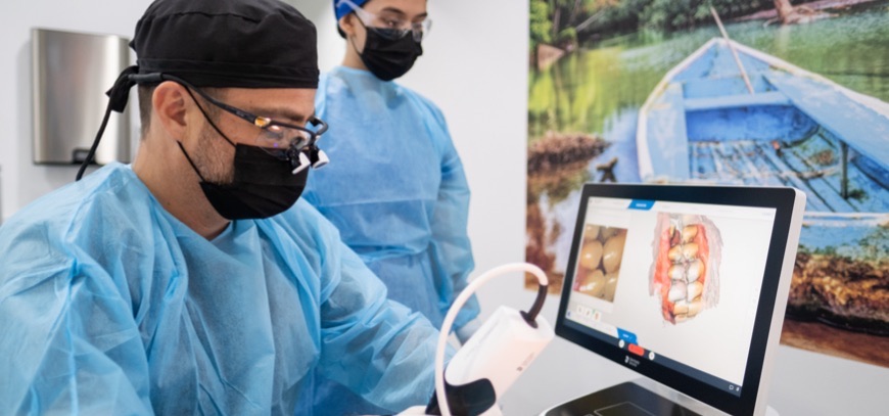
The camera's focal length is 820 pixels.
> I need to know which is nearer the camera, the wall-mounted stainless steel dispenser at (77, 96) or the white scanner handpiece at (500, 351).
The white scanner handpiece is closest.
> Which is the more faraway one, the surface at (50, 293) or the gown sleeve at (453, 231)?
That's the gown sleeve at (453, 231).
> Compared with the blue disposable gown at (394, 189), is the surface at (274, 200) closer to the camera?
Yes.
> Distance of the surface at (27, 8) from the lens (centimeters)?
Depth: 213.0 cm.
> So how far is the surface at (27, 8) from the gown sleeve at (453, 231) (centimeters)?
Somewhere around 130.8 cm.
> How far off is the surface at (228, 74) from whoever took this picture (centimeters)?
I'd estimate 102.5 cm.
